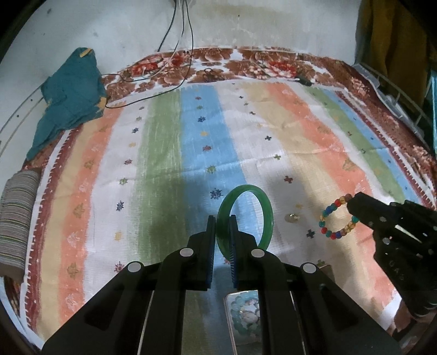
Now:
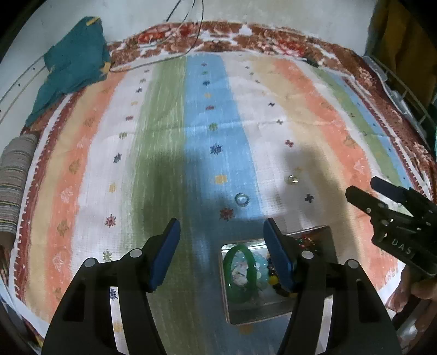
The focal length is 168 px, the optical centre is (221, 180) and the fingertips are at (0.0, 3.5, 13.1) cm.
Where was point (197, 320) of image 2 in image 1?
[209, 354]
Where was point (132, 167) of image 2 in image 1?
[136, 216]
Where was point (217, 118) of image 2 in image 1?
[215, 160]
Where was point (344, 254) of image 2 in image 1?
[346, 283]
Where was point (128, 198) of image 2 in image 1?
[135, 247]
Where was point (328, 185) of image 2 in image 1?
[329, 217]
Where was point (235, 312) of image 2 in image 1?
[242, 345]
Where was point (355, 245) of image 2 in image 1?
[358, 271]
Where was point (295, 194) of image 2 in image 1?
[297, 232]
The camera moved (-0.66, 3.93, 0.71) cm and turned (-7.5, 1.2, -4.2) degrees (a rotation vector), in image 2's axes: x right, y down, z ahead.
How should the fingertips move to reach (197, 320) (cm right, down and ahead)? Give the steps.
Same point in image 1: (209, 354)
Lens distortion: too large to triangulate
Depth ≈ 16.0 cm
Right of the camera ≈ -3.1 cm
Down from the camera ≈ 18.2 cm
Offset = (right, down, depth) - fingertips = (-3.1, 18.2, 16.0) - (0.0, 3.5, 13.1) = (-3.1, 14.7, 2.9) cm
Would the fingertips close on that exact spot? no
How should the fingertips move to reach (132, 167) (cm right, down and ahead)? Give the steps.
Same point in image 1: (136, 216)
Lens distortion: too large to triangulate
Depth ≈ 26.5 cm
Right of the camera ≈ -15.5 cm
Down from the camera ≈ -2.2 cm
Offset = (right, down, depth) - fingertips = (-15.5, -2.2, 26.5) - (0.0, 3.5, 13.1) = (-15.5, -5.7, 13.4) cm
Would the fingertips close on that exact spot? no
